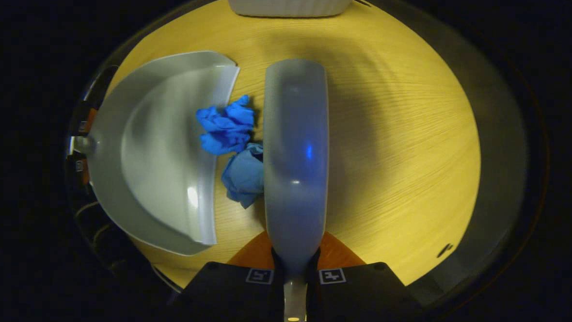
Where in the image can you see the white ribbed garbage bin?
(290, 3)

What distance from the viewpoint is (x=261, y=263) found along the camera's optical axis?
0.071 meters

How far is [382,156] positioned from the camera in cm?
12.5

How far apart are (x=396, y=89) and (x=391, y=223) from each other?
0.170 metres

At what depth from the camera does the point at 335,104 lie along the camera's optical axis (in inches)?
4.72

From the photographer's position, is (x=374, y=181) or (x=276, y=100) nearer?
(x=276, y=100)

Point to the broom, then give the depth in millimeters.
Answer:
[295, 150], 73 millimeters

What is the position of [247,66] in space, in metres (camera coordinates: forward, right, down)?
(0.117, -0.036, -0.101)

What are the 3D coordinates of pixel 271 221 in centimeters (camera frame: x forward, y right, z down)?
(8.2, -0.8, 3.9)

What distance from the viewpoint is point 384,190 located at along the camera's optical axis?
0.426ft

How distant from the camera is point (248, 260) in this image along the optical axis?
0.073 metres

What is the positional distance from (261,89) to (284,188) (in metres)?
0.097

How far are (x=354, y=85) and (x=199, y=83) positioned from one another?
147 millimetres

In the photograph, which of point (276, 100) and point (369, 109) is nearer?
point (276, 100)

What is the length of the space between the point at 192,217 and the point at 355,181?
0.163 m

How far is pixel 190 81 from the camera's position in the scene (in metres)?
0.117

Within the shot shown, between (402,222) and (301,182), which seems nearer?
(301,182)

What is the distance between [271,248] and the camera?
0.087 metres

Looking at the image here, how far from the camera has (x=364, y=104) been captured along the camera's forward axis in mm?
120
